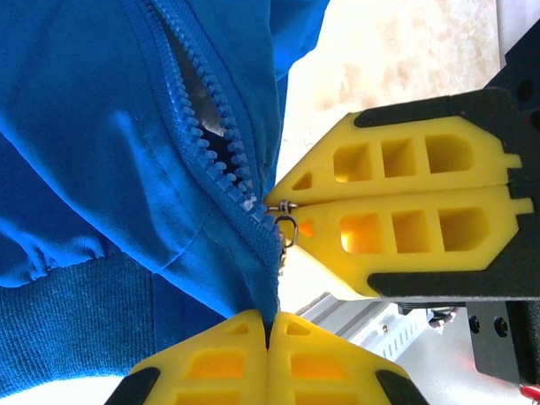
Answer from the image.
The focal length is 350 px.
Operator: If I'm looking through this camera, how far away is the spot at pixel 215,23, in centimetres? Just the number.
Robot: 11.5
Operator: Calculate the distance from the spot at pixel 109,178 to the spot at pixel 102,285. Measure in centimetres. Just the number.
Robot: 5.8
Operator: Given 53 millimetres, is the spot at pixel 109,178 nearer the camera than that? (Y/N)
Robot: N
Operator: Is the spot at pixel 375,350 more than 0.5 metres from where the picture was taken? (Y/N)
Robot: N
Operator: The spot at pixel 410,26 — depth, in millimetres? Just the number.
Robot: 380
